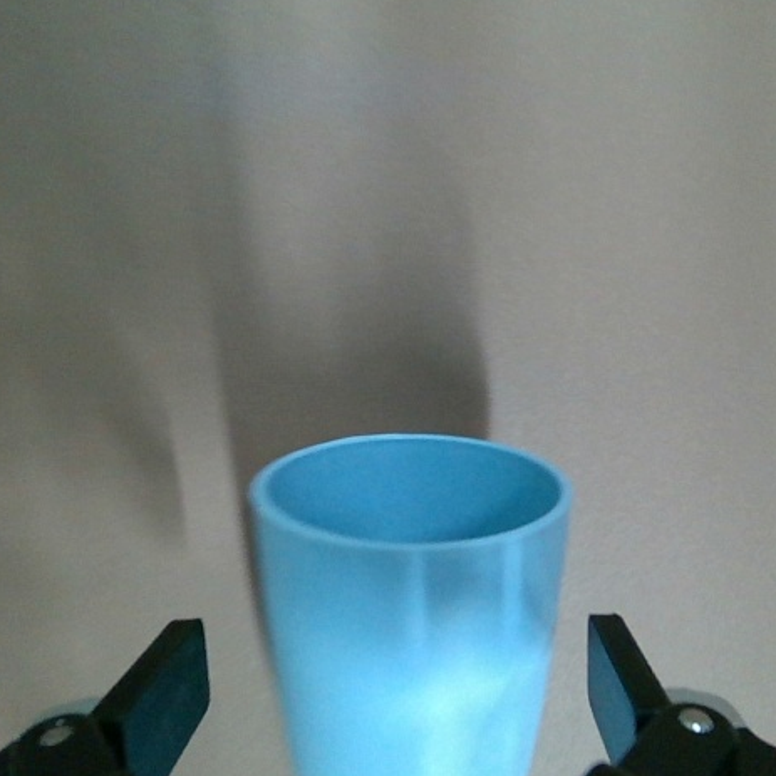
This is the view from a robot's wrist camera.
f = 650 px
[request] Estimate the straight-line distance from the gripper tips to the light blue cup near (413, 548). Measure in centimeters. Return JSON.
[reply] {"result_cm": 4.2}
